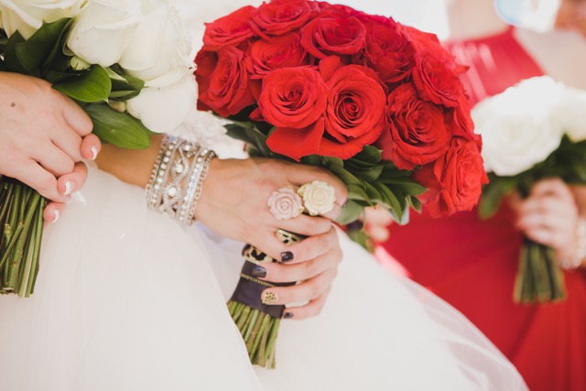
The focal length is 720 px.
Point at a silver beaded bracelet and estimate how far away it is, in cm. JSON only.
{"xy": [178, 178], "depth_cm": 55.9}
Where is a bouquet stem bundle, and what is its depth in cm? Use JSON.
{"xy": [255, 310], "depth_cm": 55.8}
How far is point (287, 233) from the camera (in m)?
0.555
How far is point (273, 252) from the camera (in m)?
0.554
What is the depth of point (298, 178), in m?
0.547
